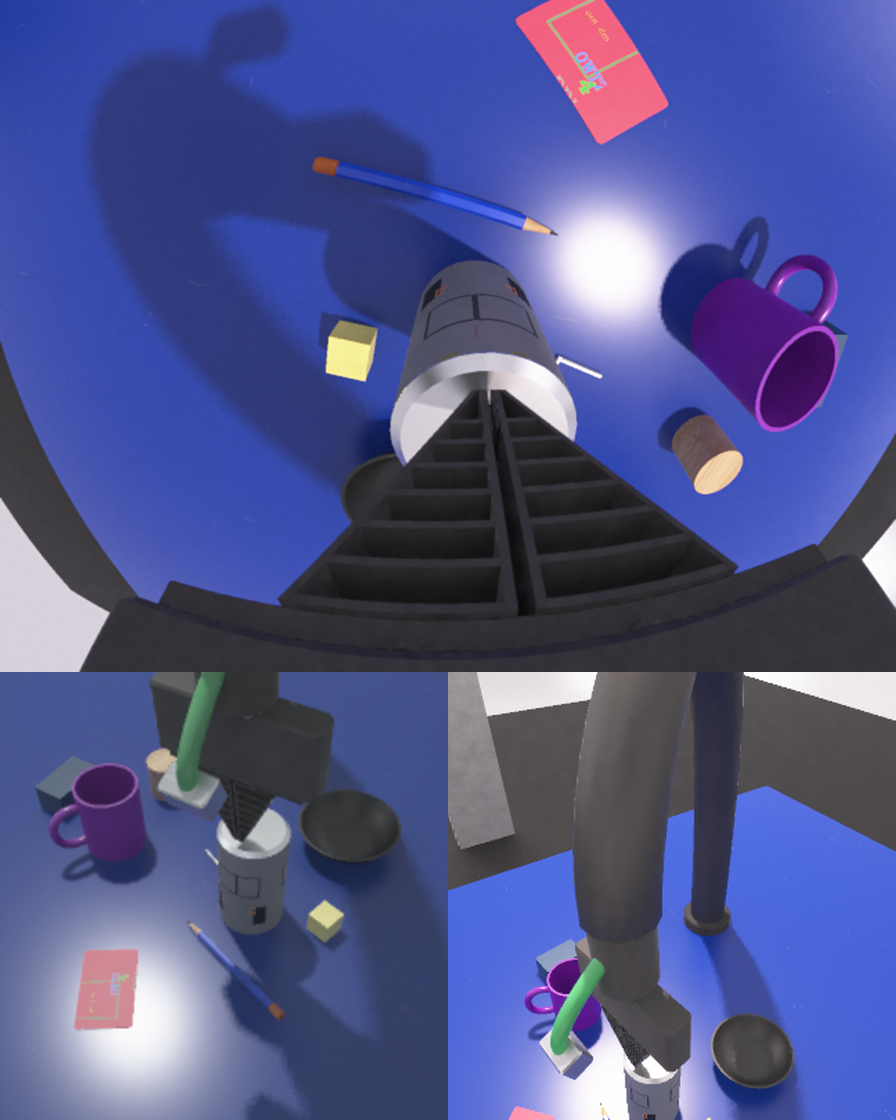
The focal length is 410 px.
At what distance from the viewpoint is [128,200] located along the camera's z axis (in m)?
0.215

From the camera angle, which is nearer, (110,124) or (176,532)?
(110,124)

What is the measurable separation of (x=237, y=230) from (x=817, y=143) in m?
0.405

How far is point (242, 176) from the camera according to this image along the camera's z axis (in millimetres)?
212

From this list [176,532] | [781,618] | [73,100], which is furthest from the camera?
[176,532]

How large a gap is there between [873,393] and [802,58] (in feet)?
1.181

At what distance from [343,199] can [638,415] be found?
252 millimetres

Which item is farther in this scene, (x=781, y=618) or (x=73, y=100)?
(x=73, y=100)

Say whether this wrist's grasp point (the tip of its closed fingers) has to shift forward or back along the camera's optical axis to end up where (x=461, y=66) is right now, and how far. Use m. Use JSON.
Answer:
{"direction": "forward", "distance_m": 0.067}

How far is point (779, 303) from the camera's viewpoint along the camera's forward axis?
18.6 centimetres

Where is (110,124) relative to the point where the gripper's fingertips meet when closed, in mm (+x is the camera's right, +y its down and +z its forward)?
(-250, -173, 71)

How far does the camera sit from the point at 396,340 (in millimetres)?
256

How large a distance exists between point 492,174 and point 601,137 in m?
0.067

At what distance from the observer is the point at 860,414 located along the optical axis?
282 mm

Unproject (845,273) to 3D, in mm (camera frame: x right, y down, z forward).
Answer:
(330, -52, 220)

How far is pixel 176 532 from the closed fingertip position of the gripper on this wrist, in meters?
0.474

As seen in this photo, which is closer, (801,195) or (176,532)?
(801,195)

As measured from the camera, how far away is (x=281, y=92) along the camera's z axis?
7.52 inches

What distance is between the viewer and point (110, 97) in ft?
0.595

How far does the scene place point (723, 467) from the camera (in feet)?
0.795

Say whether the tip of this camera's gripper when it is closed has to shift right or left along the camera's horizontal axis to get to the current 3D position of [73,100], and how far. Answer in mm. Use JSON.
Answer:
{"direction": "left", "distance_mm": 298}

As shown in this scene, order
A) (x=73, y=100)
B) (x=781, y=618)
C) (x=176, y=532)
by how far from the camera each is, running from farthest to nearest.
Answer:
(x=176, y=532) > (x=73, y=100) > (x=781, y=618)

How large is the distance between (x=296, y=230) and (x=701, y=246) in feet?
0.833

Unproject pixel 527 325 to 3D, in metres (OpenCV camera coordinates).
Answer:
(0.031, -0.004, 0.156)

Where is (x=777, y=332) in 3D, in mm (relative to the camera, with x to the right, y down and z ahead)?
(177, -2, 169)

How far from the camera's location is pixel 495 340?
133 mm

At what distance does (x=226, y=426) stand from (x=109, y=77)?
11.33 inches
